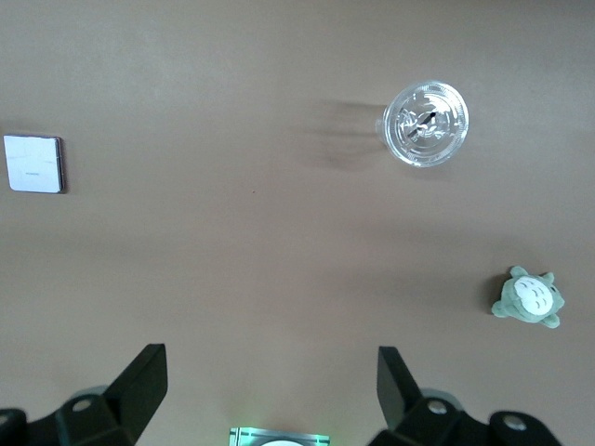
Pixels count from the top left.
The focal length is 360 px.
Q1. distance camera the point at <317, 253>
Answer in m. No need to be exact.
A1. Around 0.61 metres

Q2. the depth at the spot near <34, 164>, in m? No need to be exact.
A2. Around 0.55 metres

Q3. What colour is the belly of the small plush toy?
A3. The plush toy's belly is white.

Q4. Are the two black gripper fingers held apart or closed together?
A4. The two black gripper fingers are held apart.

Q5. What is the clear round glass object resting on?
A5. A plain greyish-beige surface

